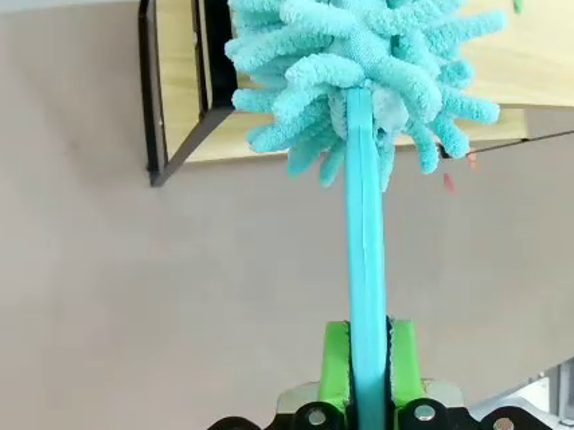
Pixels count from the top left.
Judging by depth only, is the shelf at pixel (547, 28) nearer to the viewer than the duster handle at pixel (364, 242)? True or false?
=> false
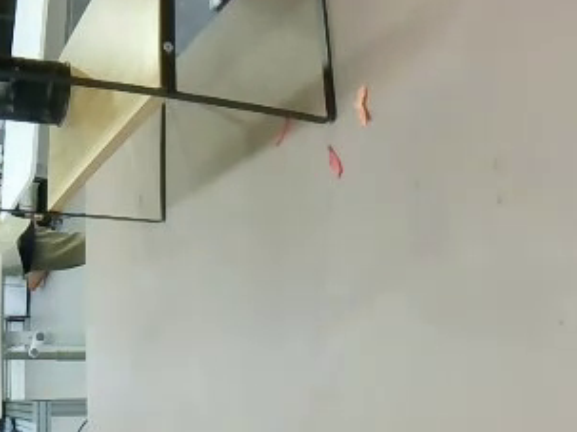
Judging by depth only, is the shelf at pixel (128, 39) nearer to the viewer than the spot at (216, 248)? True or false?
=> true
